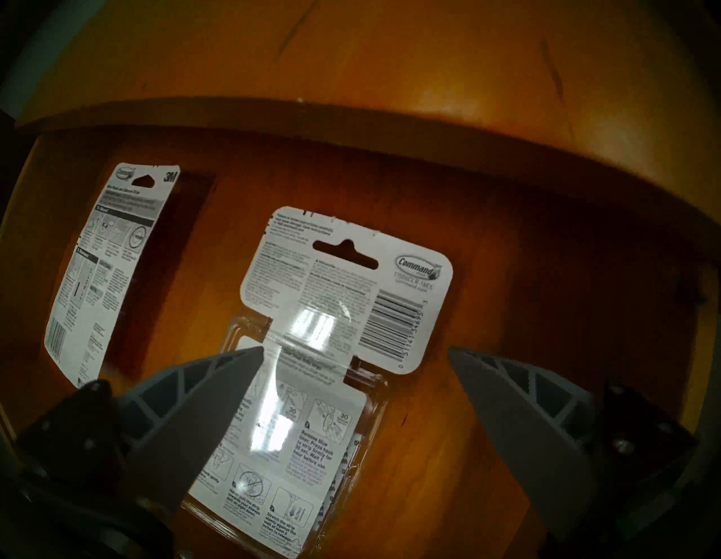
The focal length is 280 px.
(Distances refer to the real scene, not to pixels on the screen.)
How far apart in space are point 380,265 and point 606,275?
12.1 cm

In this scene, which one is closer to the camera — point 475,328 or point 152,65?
point 152,65

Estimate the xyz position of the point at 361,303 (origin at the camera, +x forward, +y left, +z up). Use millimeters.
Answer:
(125, -2, -12)

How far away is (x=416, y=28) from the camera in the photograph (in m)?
0.066

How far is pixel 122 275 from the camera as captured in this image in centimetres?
16.0

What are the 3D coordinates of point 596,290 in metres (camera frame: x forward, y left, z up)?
(0.131, -0.131, -0.007)

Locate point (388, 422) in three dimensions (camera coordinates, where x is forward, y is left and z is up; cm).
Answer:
(14.0, -1.7, -7.7)

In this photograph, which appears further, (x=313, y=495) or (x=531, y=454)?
(x=313, y=495)

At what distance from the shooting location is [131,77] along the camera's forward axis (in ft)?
0.290

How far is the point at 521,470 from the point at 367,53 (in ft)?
0.386

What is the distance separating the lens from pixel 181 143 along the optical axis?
0.680 ft

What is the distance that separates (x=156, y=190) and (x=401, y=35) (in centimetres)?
18.9

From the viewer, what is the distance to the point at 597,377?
0.110 metres

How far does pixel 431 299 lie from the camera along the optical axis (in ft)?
0.393

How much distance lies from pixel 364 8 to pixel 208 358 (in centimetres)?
12.3

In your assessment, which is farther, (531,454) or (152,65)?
(152,65)

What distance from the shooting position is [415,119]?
2.44 inches

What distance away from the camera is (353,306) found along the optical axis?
0.125m

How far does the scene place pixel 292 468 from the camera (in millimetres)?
114

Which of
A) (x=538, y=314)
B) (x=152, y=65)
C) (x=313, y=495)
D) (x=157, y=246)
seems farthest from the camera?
(x=157, y=246)

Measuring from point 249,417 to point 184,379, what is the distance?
6.1 centimetres

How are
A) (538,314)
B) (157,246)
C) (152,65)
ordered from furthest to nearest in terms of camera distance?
(157,246)
(538,314)
(152,65)

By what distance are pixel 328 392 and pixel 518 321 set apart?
105mm
